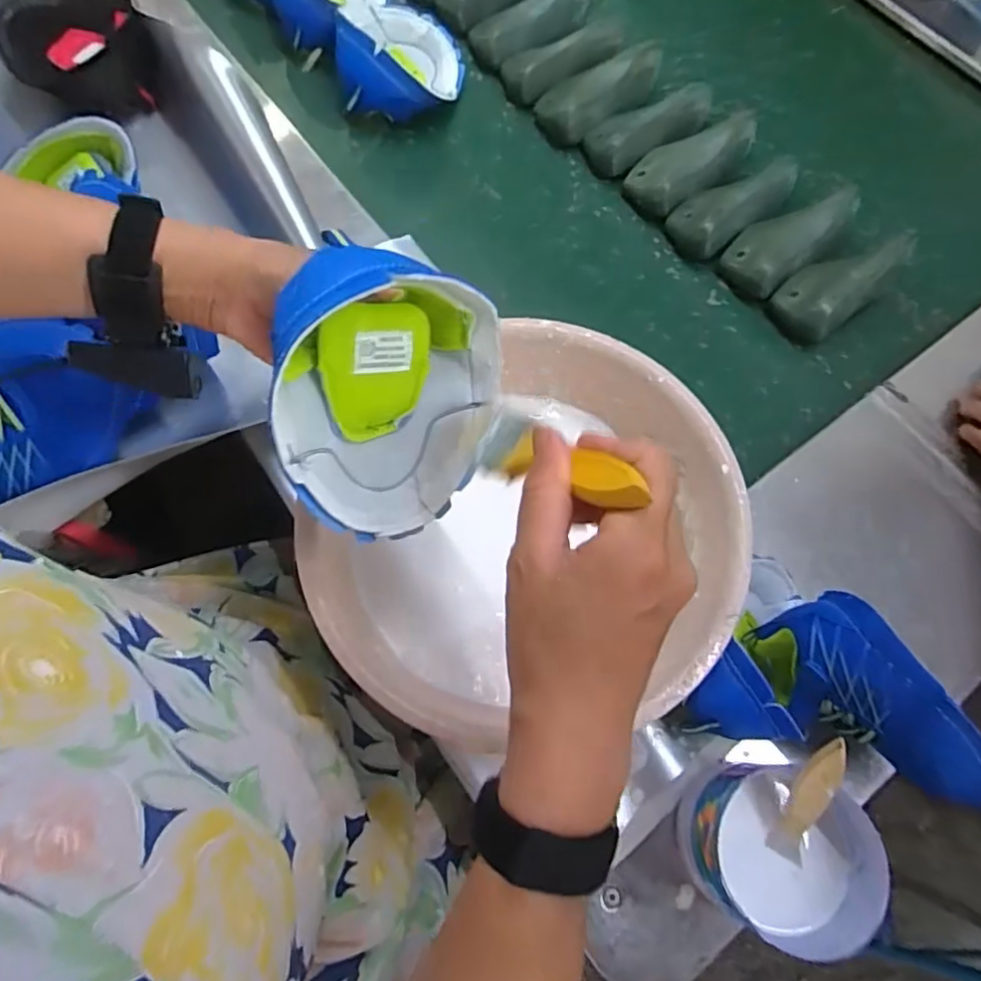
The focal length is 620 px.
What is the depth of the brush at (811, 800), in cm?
39.9
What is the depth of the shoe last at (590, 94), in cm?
75.6
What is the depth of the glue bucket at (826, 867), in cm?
42.6
